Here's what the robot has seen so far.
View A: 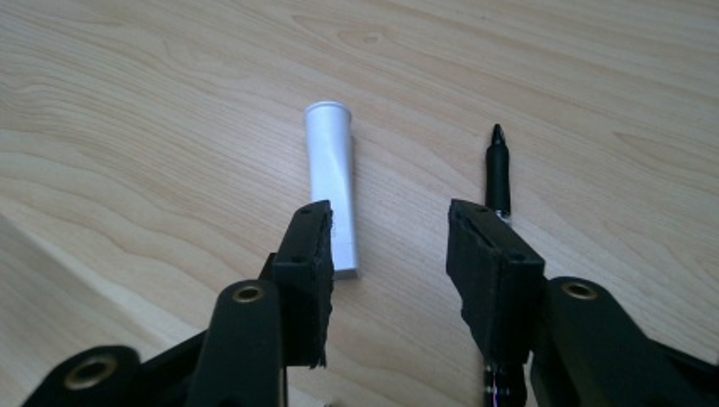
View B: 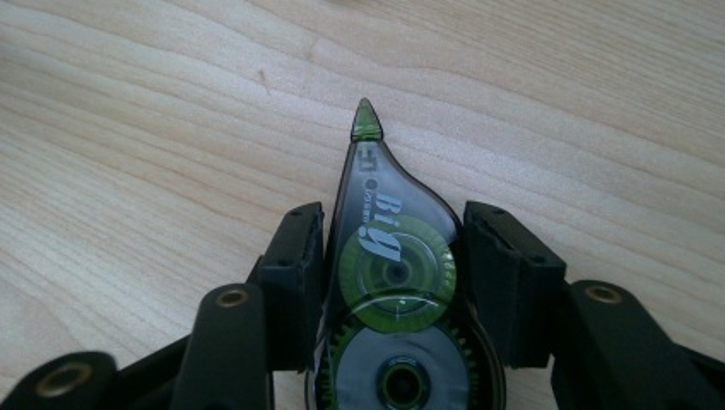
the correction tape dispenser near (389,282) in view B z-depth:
8.3 cm
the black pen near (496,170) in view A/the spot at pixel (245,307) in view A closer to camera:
The spot at pixel (245,307) in view A
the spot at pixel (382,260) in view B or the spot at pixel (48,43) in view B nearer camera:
The spot at pixel (382,260) in view B
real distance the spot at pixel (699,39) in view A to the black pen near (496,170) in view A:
16.5 cm
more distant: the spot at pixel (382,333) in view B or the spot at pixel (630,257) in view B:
The spot at pixel (630,257) in view B
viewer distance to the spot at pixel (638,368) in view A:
5.1 cm
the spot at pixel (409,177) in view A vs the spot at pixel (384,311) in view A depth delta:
3.0 cm
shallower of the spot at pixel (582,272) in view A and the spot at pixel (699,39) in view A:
The spot at pixel (582,272) in view A
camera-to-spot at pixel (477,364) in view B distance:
8.1 cm
